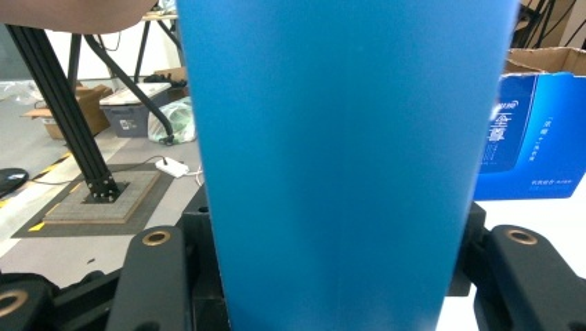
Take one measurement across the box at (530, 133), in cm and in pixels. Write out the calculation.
Actual size ≈ 18.7 cm
Opposite edges: (530, 50), (530, 197)
Size in pixels = 197 − 50 = 147 px
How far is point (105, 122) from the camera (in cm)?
265.0
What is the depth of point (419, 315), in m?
0.07
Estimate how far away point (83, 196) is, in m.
1.69
